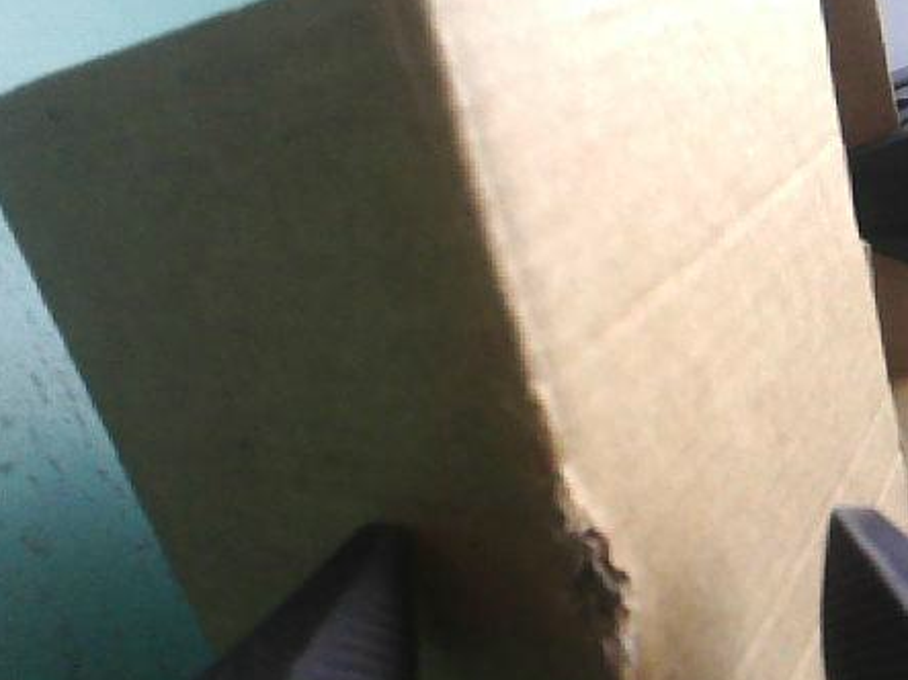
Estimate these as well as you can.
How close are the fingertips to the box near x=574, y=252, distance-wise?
4.1 cm
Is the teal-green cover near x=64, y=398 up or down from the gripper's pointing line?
down
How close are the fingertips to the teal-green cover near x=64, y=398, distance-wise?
29.4 cm
